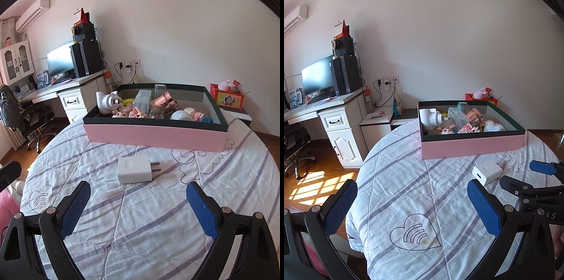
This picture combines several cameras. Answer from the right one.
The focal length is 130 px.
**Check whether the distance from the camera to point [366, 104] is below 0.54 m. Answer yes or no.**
no

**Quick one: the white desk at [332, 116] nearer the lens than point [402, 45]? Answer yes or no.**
yes

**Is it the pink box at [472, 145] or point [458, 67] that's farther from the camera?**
point [458, 67]

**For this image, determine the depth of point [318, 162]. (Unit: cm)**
129.4 cm

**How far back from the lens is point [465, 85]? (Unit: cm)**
135.5 cm

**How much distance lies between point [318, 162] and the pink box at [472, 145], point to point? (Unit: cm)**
179.2 cm

